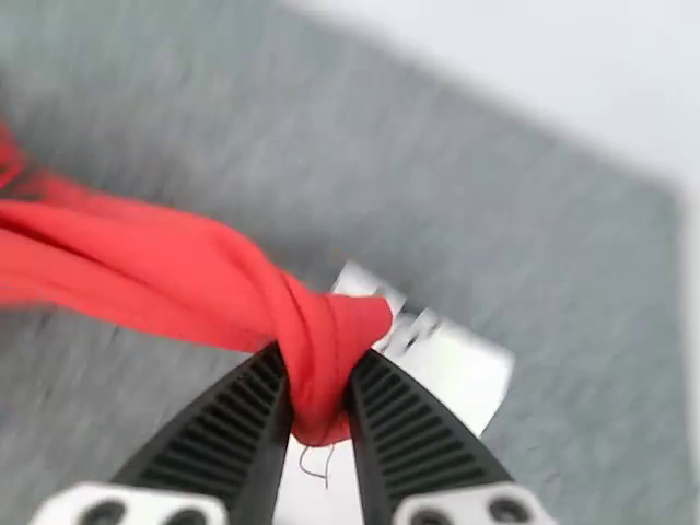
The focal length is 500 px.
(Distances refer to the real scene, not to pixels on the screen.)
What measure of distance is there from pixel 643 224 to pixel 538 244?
0.145 meters

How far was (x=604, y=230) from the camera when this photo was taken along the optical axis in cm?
49.7

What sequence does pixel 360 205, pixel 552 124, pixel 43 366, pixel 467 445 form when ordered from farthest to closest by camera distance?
pixel 552 124 > pixel 360 205 > pixel 43 366 > pixel 467 445

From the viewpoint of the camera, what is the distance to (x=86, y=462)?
0.284m

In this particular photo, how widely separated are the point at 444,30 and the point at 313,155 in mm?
171

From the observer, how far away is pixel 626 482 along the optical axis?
0.410 m

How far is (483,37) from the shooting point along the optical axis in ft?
1.454

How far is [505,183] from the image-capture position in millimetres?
471

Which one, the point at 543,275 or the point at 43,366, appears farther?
the point at 543,275

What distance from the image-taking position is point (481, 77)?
478mm

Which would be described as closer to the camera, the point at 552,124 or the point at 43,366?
the point at 43,366

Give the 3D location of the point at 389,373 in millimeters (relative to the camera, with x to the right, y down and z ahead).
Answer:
(10, 27, 115)

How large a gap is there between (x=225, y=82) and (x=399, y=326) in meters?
0.239

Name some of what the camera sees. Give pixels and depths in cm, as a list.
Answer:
- folded white shirt [465,366]: 37.8 cm

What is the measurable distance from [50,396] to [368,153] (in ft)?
0.954

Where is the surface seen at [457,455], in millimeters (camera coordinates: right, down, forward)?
(20, 35, 88)

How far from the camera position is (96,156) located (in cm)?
34.6

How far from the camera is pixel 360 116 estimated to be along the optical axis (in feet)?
1.437
